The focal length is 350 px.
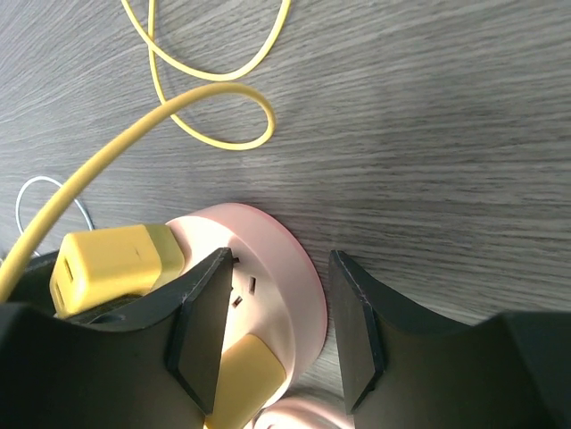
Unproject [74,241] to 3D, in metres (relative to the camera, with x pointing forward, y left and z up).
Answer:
(0.136, 0.083, -0.011)

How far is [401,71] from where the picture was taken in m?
0.113

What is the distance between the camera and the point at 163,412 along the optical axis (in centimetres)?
7.4

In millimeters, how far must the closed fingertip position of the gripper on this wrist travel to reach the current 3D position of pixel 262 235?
12

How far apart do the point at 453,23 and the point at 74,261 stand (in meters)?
0.154

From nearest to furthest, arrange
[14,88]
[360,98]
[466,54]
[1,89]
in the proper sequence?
[466,54] < [360,98] < [14,88] < [1,89]

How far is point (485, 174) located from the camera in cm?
10.6

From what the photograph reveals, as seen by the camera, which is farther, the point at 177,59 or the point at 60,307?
the point at 177,59

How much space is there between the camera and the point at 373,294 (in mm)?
93

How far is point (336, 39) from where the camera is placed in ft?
0.409

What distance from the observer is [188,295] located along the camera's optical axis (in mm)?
91

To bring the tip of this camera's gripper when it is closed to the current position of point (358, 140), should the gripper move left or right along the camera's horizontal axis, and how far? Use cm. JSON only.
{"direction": "right", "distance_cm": 2.9}

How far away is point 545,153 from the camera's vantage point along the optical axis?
0.095 meters

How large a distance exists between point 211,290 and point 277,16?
0.105 meters

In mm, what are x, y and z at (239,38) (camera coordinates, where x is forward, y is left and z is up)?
(153, 21, 77)

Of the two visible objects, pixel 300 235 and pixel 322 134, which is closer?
pixel 322 134

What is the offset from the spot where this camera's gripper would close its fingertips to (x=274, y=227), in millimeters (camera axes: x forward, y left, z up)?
(11, 3, 12)

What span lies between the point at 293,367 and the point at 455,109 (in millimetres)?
115

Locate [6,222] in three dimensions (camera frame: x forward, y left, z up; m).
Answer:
(0.548, 0.445, -0.013)

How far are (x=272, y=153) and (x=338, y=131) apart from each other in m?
0.036

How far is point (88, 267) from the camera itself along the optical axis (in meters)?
0.132

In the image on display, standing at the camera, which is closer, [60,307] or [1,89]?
[60,307]

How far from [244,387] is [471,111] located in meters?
0.124

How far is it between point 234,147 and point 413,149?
86 millimetres

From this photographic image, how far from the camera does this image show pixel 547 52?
0.090m

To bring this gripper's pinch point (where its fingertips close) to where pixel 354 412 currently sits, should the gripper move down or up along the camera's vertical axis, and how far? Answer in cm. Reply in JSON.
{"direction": "down", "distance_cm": 3.6}

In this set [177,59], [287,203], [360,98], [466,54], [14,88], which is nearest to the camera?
[466,54]
